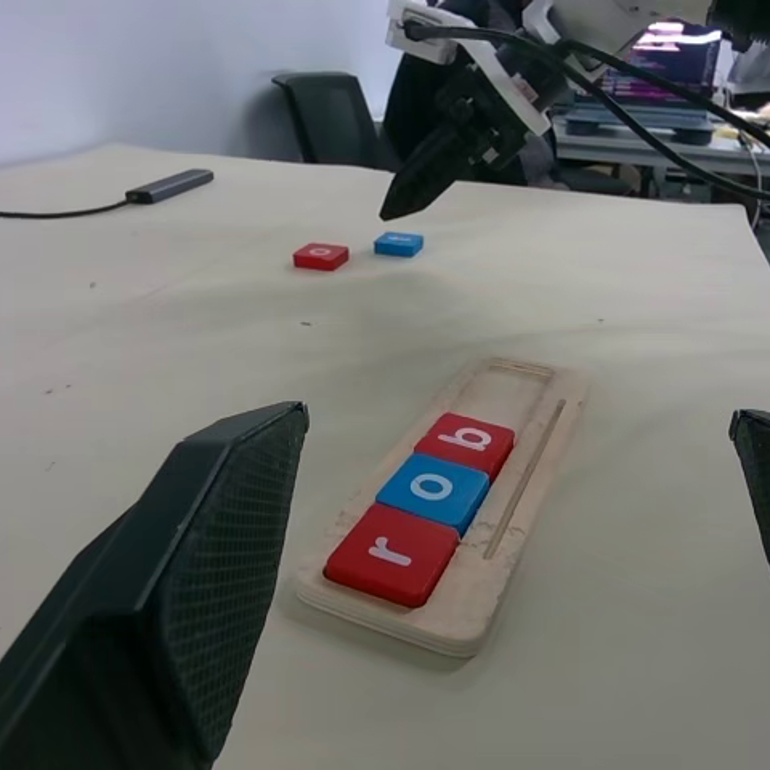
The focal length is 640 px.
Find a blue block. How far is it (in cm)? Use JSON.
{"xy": [438, 490], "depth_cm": 24.3}
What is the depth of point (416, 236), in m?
0.539
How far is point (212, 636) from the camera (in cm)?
6.7
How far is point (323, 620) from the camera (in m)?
0.206
